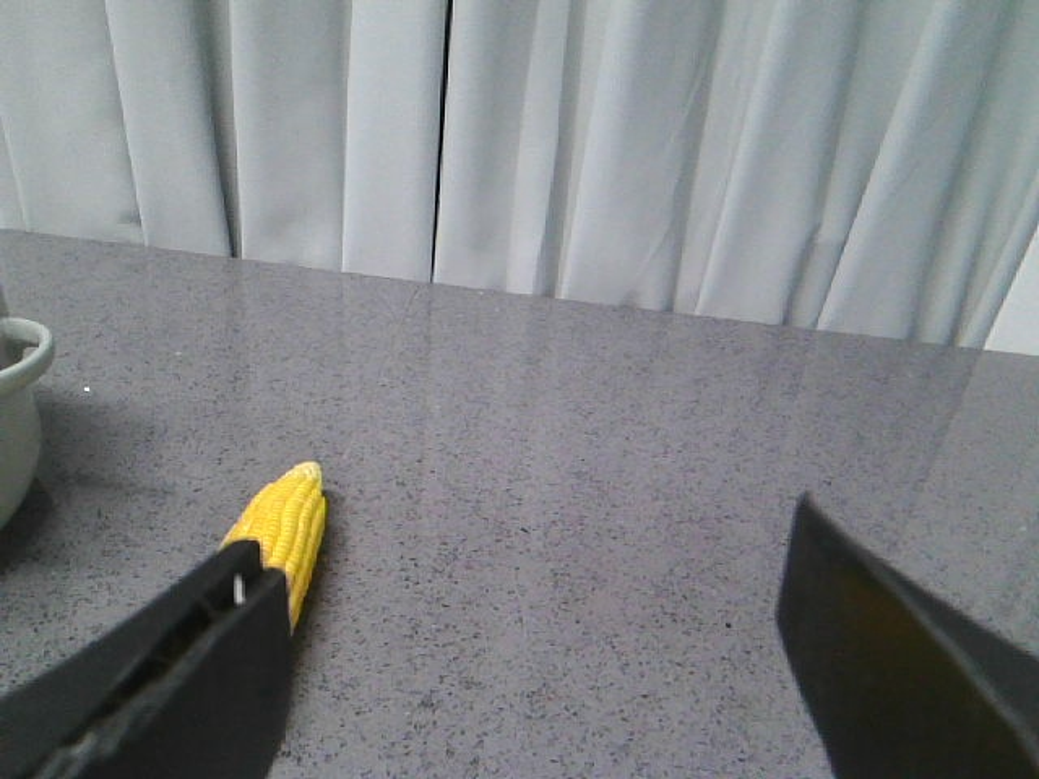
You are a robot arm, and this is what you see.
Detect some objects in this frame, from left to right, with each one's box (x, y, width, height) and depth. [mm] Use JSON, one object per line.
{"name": "white curtain", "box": [0, 0, 1039, 354], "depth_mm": 749}
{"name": "yellow corn cob", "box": [221, 463, 105, 167], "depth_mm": 413}

